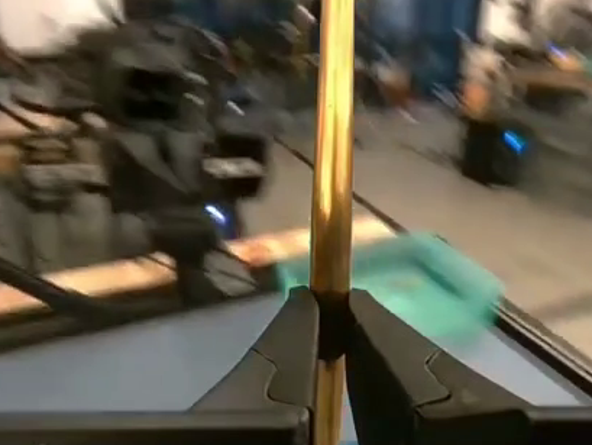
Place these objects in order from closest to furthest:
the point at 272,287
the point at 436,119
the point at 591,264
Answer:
the point at 272,287, the point at 591,264, the point at 436,119

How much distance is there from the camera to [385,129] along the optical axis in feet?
16.737

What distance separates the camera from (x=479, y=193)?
3527 mm

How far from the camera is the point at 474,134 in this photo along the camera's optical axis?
369.3 cm

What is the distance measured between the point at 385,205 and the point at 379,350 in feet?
10.958

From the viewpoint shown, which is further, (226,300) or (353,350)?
(226,300)

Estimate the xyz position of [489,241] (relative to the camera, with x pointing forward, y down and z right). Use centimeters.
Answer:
(282.0, 11.3, 116.2)

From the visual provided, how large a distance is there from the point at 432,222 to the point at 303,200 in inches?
35.75

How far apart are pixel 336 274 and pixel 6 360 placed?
0.625 metres

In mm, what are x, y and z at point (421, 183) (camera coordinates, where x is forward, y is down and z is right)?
(3751, -309, 998)

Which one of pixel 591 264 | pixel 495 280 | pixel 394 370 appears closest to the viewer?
pixel 394 370

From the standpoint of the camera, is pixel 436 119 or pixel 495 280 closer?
pixel 495 280

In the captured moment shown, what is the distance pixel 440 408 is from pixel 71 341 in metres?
0.648

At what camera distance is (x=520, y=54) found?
3770mm

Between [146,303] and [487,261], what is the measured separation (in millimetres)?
2314

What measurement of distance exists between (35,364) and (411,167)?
3869mm

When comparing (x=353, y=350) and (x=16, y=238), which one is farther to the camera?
(x=16, y=238)

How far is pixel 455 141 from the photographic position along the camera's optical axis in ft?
15.281

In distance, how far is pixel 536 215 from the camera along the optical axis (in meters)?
3.144

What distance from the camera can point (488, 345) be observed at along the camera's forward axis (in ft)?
1.966

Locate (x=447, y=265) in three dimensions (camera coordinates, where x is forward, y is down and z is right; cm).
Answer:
(71.4, 6.6, 23.1)

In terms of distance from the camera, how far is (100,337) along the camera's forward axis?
0.621 m

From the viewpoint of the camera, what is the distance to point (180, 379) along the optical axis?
54.9 centimetres
